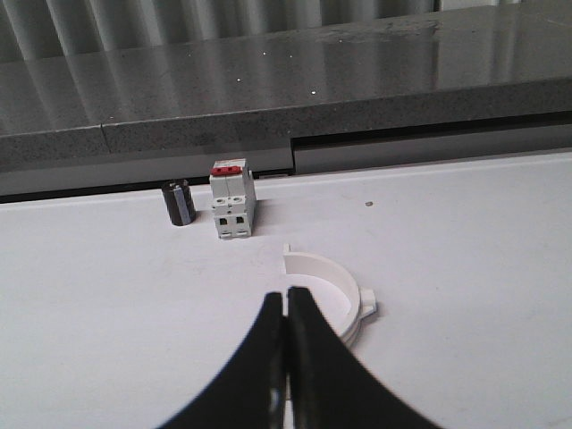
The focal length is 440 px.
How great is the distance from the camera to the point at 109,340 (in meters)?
0.358

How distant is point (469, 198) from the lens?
1.567ft

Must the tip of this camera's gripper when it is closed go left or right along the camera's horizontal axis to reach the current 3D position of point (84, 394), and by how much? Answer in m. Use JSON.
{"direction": "left", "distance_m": 0.144}

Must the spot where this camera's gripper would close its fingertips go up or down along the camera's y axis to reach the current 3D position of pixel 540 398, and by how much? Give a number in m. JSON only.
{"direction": "down", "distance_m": 0.086}

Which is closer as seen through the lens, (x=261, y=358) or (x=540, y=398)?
(x=261, y=358)

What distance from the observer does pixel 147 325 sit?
368mm

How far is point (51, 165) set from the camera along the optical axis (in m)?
0.601

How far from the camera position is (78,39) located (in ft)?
3.534

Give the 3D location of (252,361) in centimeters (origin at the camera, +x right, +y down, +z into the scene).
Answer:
(-0.6, 2.8, 8.0)

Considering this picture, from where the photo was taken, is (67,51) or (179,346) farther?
(67,51)

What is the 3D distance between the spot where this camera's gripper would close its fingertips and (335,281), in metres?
0.269

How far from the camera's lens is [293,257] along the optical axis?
0.397m

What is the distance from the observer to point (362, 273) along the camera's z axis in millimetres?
394

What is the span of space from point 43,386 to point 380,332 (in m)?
0.251

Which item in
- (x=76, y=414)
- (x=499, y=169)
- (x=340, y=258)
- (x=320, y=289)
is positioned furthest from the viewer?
(x=499, y=169)

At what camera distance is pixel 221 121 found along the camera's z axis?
537mm

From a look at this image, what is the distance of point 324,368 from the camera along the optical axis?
0.251ft

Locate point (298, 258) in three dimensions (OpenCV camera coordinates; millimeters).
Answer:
(14, 49, 396)

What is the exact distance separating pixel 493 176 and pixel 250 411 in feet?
1.689

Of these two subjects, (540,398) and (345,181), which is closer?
(540,398)

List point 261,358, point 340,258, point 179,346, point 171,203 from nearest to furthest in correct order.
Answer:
point 261,358 < point 179,346 < point 340,258 < point 171,203

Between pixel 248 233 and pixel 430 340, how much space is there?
214 mm

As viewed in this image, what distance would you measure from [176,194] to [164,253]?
0.067 metres

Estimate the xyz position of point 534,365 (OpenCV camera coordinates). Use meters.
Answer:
(0.164, 0.106, 0.290)

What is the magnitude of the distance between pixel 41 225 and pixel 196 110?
0.236 m

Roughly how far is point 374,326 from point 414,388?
58mm

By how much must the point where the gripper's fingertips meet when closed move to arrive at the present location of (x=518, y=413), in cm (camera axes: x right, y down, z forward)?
(13.7, 9.2, 14.7)
